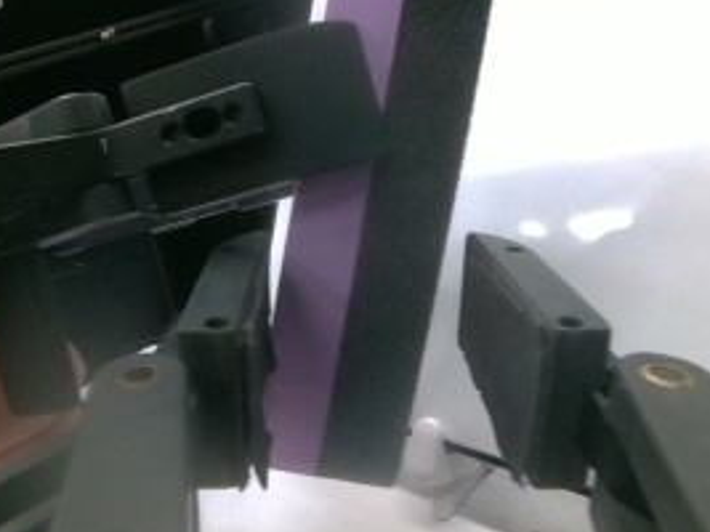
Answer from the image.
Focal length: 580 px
distance from camera to the point at column 11, row 512 in cm? Leave out the unit.
Answer:
6.6
Could you estimate how far the whiteboard at column 684, row 126 is from the camera in cm? Leave out the unit.
Answer:
17.0
Relative to the camera, is the eraser at column 365, row 256 farther off than the point at column 594, row 99? Yes or no?
Answer:
No.
